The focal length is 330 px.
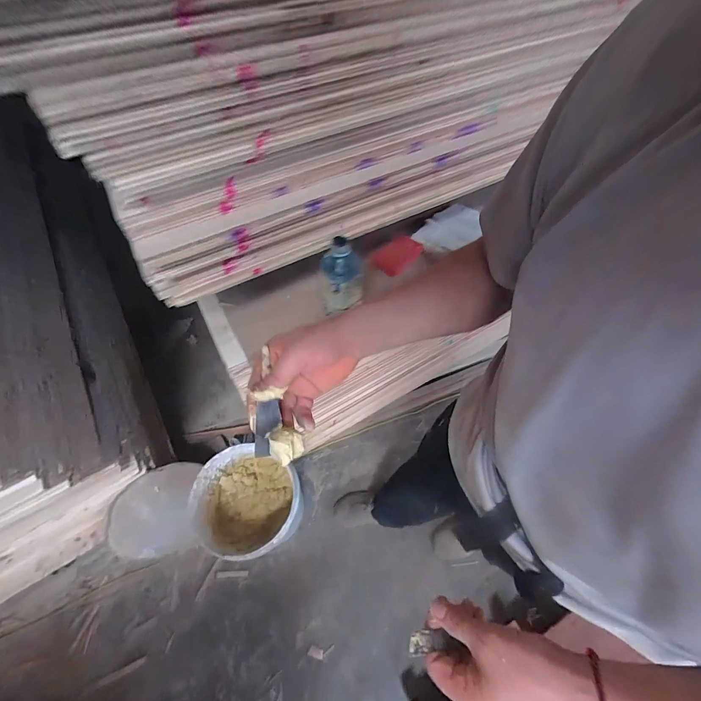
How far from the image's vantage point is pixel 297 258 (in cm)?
53.7

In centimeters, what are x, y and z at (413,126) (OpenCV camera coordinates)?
(9.2, -32.9, 48.2)

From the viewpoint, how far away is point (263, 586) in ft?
3.705

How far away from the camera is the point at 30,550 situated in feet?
3.360

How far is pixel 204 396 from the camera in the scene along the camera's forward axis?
1540 mm

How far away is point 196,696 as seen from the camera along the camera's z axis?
0.979m

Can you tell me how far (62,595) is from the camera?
1.116m

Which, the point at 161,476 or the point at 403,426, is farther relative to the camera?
the point at 403,426

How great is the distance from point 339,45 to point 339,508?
4.175ft

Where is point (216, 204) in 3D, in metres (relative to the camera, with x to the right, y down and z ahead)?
(-0.171, -0.186, 0.418)

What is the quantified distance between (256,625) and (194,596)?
240mm

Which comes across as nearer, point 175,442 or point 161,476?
point 161,476

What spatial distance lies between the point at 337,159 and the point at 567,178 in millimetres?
336

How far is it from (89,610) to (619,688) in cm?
149.6

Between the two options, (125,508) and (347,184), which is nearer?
(347,184)

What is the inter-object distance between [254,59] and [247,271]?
26.4cm

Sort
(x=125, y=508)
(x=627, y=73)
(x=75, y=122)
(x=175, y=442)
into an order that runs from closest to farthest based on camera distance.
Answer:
(x=627, y=73)
(x=75, y=122)
(x=125, y=508)
(x=175, y=442)

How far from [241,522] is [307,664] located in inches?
18.95

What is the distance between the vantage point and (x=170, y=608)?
1110 mm

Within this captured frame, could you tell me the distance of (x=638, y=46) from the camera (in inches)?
6.81

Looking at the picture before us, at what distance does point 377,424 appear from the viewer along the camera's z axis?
1417 millimetres

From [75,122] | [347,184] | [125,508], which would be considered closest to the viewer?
[75,122]

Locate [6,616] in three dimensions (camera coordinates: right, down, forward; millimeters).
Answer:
(-1137, 880, 1084)
